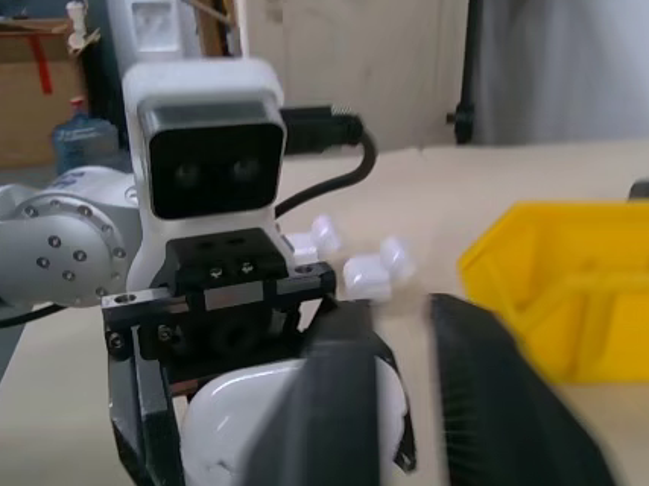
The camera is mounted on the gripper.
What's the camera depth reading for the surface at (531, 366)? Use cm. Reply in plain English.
7.4 cm or so.
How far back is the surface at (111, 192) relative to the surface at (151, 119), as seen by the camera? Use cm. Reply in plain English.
The gap is 10.8 cm.
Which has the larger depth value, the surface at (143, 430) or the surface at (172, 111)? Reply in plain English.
The surface at (172, 111) is further away.
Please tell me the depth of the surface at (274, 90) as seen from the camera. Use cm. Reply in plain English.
Its depth is about 19.6 cm.
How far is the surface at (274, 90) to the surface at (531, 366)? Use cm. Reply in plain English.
About 14.5 cm.
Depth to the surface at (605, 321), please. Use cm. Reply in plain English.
The camera is 31.9 cm from the surface at (605, 321).
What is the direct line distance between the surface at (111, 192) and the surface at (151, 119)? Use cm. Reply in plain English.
Just about 11.9 cm.
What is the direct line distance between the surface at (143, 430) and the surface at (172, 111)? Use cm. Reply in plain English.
Looks like 9.1 cm.
